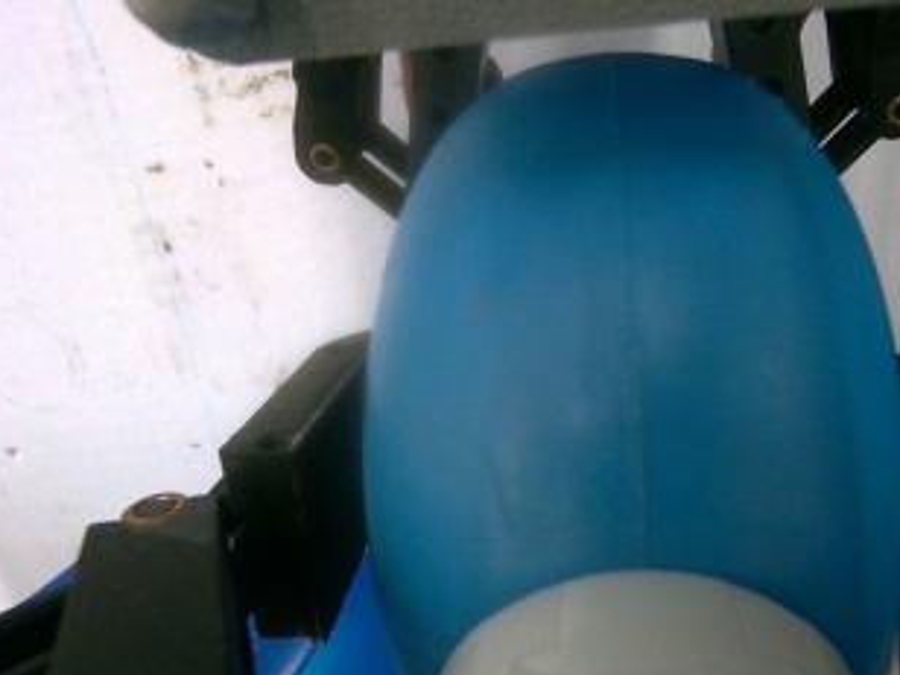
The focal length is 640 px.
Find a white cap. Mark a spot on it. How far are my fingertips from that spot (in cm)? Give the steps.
Where the fingertips would meet: at (595, 387), depth ≈ 11.2 cm
White cap: at (644, 635), depth ≈ 5.2 cm
Forward = object depth - fingertip depth = 5.2 - 11.2 = -6.0 cm
Right of the fingertips ≈ -0.2 cm
Down from the fingertips ≈ 1.7 cm
Total distance = √(forward² + right² + down²) = √((-6.0)² + (-0.2)² + 1.7²) = 6.2 cm
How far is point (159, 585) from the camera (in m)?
0.06
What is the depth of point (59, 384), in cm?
29.2
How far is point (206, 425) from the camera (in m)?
0.29
